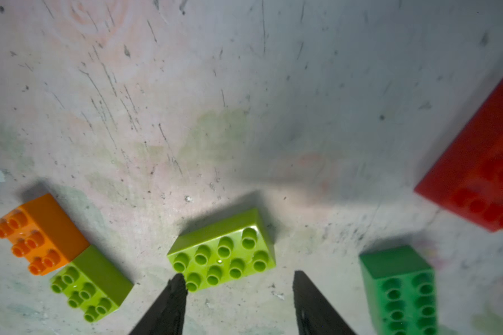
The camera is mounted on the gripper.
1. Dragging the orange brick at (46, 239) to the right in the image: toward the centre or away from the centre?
toward the centre
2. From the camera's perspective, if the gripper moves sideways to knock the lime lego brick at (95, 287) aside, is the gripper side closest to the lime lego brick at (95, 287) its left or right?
left
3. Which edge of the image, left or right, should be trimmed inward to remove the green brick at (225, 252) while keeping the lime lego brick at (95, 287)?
right
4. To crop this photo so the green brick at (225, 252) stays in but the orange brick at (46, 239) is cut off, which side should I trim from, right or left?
left
